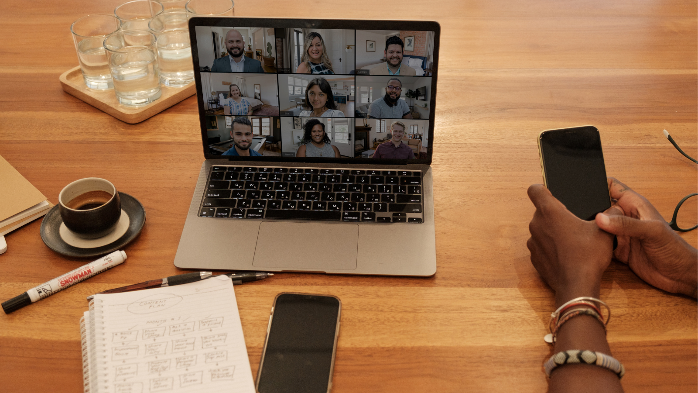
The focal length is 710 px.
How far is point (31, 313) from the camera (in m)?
0.774
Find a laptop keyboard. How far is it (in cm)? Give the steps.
Pixel: (314, 195)
Edge pixels: (205, 193), (421, 197)
Size in the image = √((421 − 205)² + (197 − 193)²) = 216 px
True size ≈ 27.1 cm
Distance from the camera = focal length × true size ÷ size in the image = 710 × 27.1 ÷ 216 = 89.1 cm
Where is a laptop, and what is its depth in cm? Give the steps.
Pixel: (314, 145)
Edge pixels: (299, 271), (329, 19)
Size in the image = √((329 − 299)² + (271 − 19)²) = 254 px
True size ≈ 31.6 cm
Distance from the camera = focal length × true size ÷ size in the image = 710 × 31.6 ÷ 254 = 88.3 cm
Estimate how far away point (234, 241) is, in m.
0.834
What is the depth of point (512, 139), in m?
1.012
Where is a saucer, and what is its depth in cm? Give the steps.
Pixel: (95, 251)
Edge pixels: (43, 241), (144, 220)
Size in the image = √((144 − 43)² + (241 − 220)²) = 103 px
True size ≈ 12.4 cm
Distance from the camera = focal length × true size ÷ size in the image = 710 × 12.4 ÷ 103 = 85.5 cm
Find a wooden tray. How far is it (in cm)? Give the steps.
Pixel: (113, 103)
Edge pixels: (63, 88), (194, 94)
Size in the image = √((194 − 63)² + (94 − 88)²) = 131 px
True size ≈ 19.7 cm
Distance from the camera = focal length × true size ÷ size in the image = 710 × 19.7 ÷ 131 = 106.8 cm
